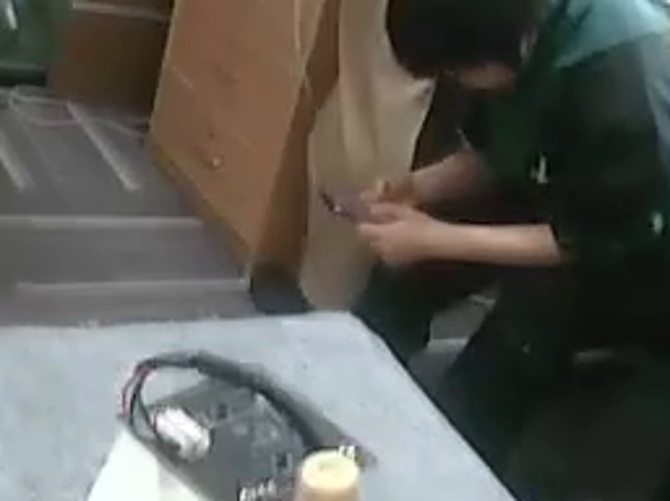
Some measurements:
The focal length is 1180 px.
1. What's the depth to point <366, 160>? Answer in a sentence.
The camera is separated from point <366, 160> by 5.3 feet.
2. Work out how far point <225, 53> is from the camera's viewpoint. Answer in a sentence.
The camera's distance to point <225, 53> comes out to 6.5 feet.
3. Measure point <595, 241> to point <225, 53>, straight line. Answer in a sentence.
The Euclidean distance from point <595, 241> to point <225, 53> measures 2.8 feet.
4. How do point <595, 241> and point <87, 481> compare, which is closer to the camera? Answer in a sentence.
Depth-wise, of point <595, 241> and point <87, 481>, the nearer is point <87, 481>.
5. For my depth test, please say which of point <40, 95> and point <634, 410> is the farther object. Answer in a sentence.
Checking point <40, 95> against point <634, 410>, the farther from the camera turns out to be point <40, 95>.
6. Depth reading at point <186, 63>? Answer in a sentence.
Point <186, 63> lies at roughly 6.9 feet from the camera.
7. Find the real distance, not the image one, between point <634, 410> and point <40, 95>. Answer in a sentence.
The Euclidean distance from point <634, 410> to point <40, 95> measures 4.4 feet.
